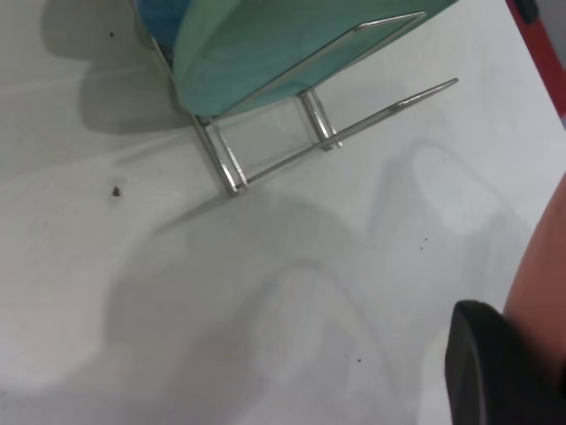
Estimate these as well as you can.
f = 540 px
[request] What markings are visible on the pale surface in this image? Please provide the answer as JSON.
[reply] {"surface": "pale", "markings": "scattered small dark specks"}
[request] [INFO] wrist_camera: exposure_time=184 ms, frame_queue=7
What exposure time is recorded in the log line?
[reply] The recorded exposure time is 184 ms.
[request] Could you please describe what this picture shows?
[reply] The picture shows a metal wire rack holding a smooth green object on a pale, speckled surface, with shadows below it and a blurred reddish and black object at the right edge.
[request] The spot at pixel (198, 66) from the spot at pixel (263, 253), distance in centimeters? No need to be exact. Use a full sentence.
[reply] Measured point to point, the spot at pixel (198, 66) and the spot at pixel (263, 253) are 12 cm apart.
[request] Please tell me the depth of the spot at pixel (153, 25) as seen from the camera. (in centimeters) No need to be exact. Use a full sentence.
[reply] From the lens, the spot at pixel (153, 25) is about 22 cm away.
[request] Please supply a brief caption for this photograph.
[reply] Metal wire rack on a pale surface
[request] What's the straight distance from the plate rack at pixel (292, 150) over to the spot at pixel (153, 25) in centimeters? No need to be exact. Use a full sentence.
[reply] The vector from the plate rack at pixel (292, 150) to the spot at pixel (153, 25) has a length of 11 cm.
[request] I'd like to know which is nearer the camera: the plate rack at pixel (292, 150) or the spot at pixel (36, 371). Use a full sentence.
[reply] Between the spot at pixel (36, 371) and the plate rack at pixel (292, 150), the nearer to the camera turns out to be the spot at pixel (36, 371).
